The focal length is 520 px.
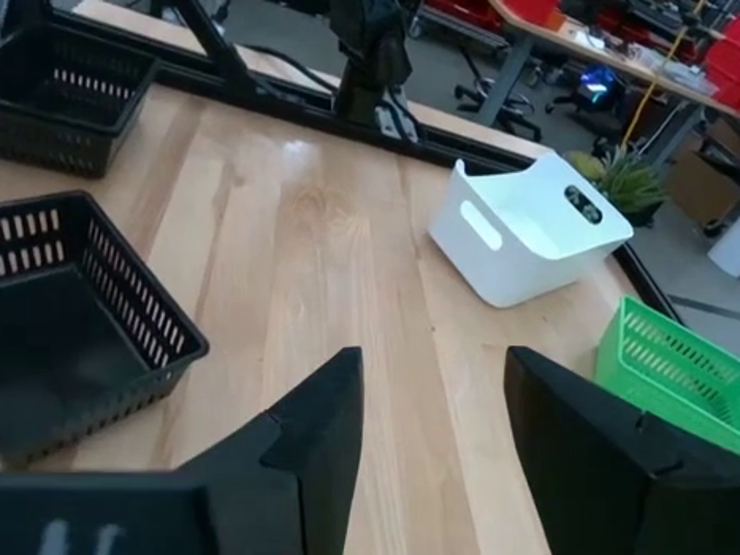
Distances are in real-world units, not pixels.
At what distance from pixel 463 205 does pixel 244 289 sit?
212mm

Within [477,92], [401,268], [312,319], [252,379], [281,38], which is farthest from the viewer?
[477,92]

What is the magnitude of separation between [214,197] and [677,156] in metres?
3.770

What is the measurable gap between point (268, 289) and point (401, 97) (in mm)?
369

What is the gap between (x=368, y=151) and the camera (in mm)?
634

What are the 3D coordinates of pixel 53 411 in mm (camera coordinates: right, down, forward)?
(-173, 73, 281)

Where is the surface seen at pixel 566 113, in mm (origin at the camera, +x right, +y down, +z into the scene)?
(1550, -1292, 3975)

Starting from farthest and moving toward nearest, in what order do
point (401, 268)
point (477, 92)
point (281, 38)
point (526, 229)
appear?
point (477, 92), point (281, 38), point (526, 229), point (401, 268)

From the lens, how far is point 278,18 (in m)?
3.289

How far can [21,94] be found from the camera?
18.04 inches

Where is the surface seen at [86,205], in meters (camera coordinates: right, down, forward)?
(-0.184, -0.047, 0.335)

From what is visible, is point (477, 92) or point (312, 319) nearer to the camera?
point (312, 319)

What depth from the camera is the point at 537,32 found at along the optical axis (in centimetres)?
224.3

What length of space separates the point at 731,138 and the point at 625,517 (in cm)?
396.2

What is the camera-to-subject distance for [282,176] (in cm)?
52.9

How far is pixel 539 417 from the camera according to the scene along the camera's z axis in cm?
8.5

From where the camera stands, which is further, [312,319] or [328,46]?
[328,46]

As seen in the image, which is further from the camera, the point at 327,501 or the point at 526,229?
the point at 526,229

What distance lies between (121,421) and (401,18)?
0.485 meters

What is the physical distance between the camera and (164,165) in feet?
1.560

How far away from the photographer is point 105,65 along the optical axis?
0.498 metres

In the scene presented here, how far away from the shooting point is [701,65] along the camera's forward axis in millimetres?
2618

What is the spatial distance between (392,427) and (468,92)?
3369 mm
